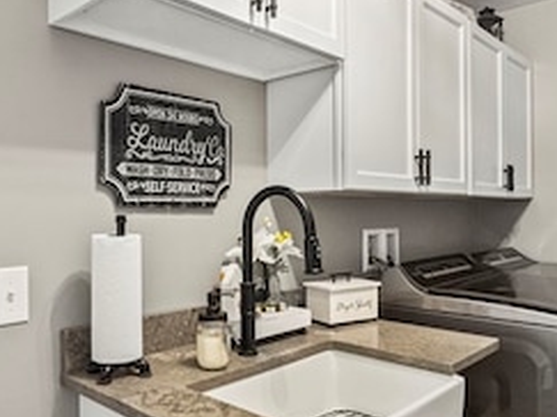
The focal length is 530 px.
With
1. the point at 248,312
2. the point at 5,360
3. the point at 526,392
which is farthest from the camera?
the point at 526,392

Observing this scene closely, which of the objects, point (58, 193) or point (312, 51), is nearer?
point (58, 193)

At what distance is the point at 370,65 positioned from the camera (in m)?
1.79

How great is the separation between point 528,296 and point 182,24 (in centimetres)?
148

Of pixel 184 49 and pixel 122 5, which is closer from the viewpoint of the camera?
pixel 122 5

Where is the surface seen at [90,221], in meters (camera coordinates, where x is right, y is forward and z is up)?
(-0.48, 1.33, -0.03)

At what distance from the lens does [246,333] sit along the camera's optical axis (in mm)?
1436

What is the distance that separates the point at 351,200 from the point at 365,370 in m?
0.88

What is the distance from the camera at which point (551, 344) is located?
64.7 inches

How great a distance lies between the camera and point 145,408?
3.45 ft

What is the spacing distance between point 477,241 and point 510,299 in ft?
4.72

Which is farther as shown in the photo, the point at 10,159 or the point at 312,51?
the point at 312,51

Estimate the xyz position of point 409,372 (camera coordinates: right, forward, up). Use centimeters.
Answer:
(35, 146, -45)

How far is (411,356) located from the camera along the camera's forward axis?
144cm

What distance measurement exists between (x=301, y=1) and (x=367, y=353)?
3.31 feet

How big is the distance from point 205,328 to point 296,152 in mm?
722

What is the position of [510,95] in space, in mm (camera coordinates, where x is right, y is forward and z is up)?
(1149, 2770, 566)

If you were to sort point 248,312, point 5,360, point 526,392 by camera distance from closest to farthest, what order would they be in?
point 5,360 < point 248,312 < point 526,392

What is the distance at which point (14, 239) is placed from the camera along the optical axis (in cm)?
119

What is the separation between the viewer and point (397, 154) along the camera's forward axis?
1.93m

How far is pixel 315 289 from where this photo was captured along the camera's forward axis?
1862 mm

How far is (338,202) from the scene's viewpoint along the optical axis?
2.23 m

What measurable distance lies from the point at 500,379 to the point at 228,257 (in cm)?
96
